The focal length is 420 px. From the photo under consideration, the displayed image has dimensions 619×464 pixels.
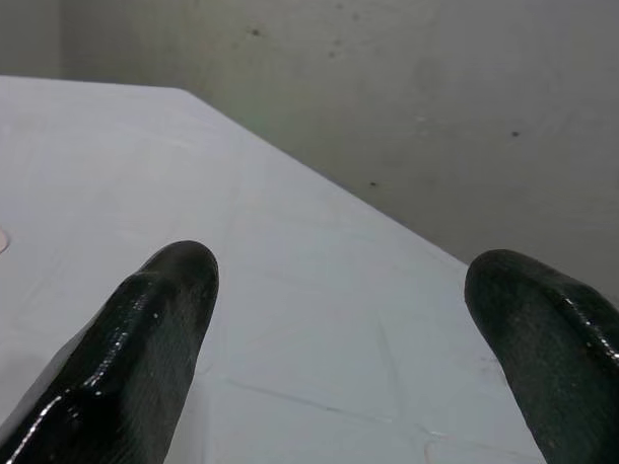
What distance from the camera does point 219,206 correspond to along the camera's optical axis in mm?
396

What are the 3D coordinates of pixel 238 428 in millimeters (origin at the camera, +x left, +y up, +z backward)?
(34, -94, -199)

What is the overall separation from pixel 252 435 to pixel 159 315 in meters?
0.153

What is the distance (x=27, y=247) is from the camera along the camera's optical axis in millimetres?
274

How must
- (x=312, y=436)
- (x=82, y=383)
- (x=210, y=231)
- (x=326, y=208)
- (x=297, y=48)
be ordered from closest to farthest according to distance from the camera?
(x=82, y=383) < (x=312, y=436) < (x=210, y=231) < (x=326, y=208) < (x=297, y=48)

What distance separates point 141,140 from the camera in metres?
0.497

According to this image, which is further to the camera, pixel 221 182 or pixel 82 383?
pixel 221 182

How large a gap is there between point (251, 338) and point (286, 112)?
69.5 centimetres

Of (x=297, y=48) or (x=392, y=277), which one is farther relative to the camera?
(x=297, y=48)

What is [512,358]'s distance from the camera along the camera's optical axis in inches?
3.36

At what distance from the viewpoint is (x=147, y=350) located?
0.210 feet

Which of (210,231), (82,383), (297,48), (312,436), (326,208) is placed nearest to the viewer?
(82,383)

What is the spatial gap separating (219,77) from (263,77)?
134 millimetres

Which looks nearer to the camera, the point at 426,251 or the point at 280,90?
the point at 426,251

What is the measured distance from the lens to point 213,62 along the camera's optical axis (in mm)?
959

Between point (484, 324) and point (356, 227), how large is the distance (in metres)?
0.333

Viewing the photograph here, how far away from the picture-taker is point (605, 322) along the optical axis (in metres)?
0.066

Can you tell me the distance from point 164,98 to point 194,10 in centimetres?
35.8

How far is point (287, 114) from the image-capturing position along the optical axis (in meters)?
0.870

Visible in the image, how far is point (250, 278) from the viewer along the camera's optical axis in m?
0.307

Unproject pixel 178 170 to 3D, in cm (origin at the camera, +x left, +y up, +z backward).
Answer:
(14.0, 6.6, -44.3)

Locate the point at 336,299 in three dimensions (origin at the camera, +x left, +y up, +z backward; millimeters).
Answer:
(-20, -50, -311)

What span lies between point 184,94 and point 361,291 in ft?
1.887
